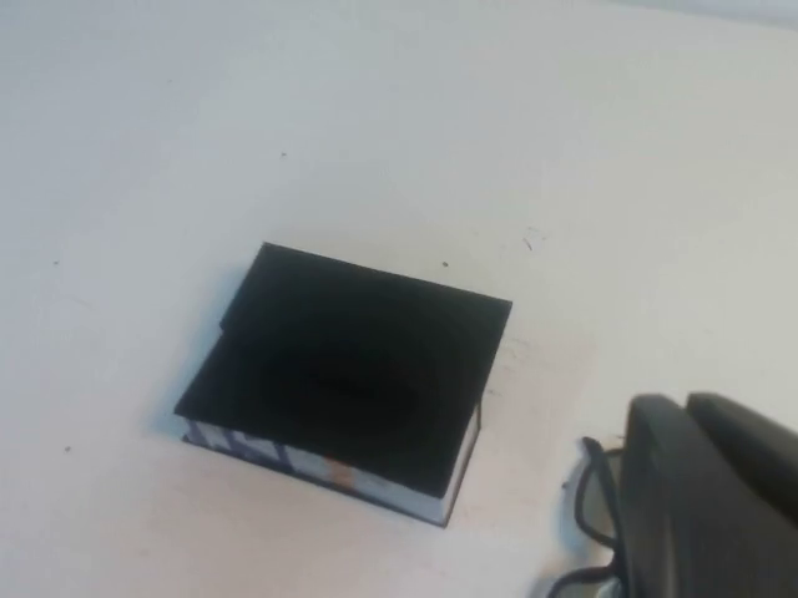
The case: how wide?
16.6 centimetres.
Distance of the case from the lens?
42.9 centimetres.
